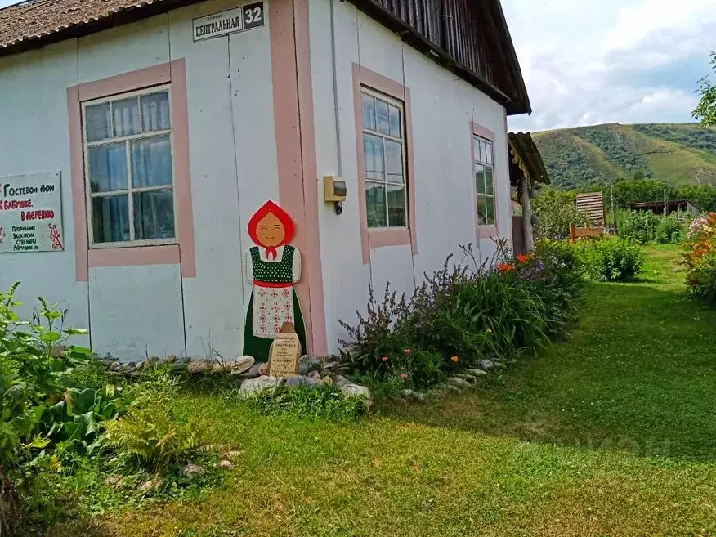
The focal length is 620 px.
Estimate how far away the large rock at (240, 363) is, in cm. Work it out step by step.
Endpoints: (228, 370), (253, 357)
Actual size ≈ 25.1 cm
Apparent size = √((253 - 228)² + (370 - 357)²) = 28 px
Distance = focal length × actual size / apparent size = 620 × 25.1 / 28 = 555.8 cm
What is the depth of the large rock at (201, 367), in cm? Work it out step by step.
Endpoints: (187, 367), (213, 365)
Actual size ≈ 23.6 cm
Apparent size = √((213 - 187)² + (367 - 365)²) = 26 px
Distance = focal length × actual size / apparent size = 620 × 23.6 / 26 = 562.8 cm
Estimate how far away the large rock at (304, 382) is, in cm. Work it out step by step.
Endpoints: (284, 383), (324, 383)
Actual size ≈ 32.0 cm
Apparent size = 324 - 284 = 40 px
Distance = focal length × actual size / apparent size = 620 × 32.0 / 40 = 496.0 cm
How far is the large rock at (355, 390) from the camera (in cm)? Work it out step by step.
Endpoints: (339, 387), (370, 393)
Actual size ≈ 24.4 cm
Apparent size = √((370 - 339)² + (393 - 387)²) = 32 px
Distance = focal length × actual size / apparent size = 620 × 24.4 / 32 = 472.8 cm
